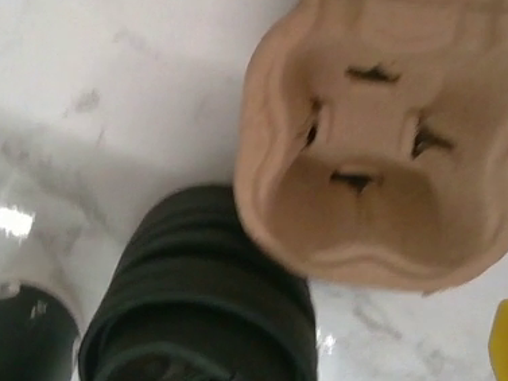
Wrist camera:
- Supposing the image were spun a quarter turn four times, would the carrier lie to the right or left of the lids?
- Right
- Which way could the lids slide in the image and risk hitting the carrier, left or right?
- Right
